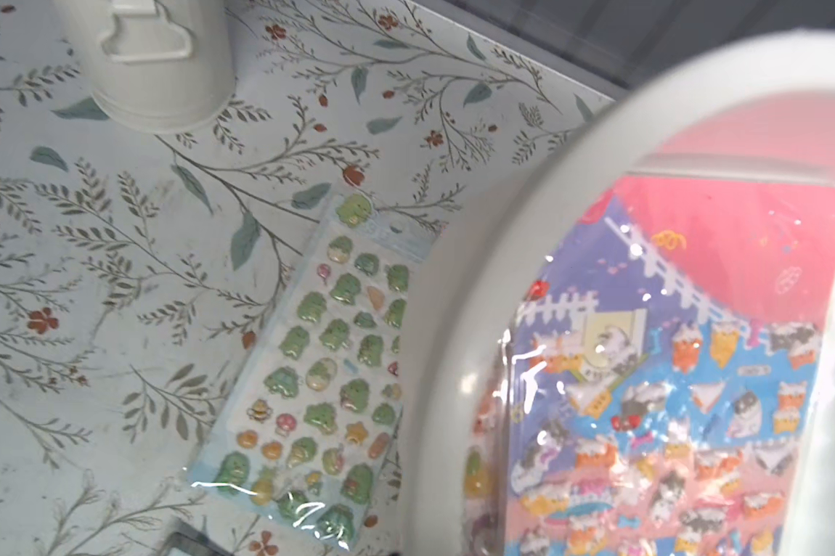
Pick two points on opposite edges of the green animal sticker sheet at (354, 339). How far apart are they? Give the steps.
Real size ≈ 19.6 cm
Edges: (266, 516), (413, 222)
Size in the image = sqrt((413 - 266)^2 + (516 - 222)^2) = 329 px
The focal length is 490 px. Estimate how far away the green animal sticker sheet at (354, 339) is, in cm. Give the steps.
Depth = focal length * real size / size in the image = 490 * 19.6 / 329 = 29.2 cm
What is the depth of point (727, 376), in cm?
12.0
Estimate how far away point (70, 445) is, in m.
0.251
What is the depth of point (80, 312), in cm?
27.2
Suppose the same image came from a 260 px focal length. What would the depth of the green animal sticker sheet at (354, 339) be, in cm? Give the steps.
Depth = focal length * real size / size in the image = 260 * 19.6 / 329 = 15.5 cm
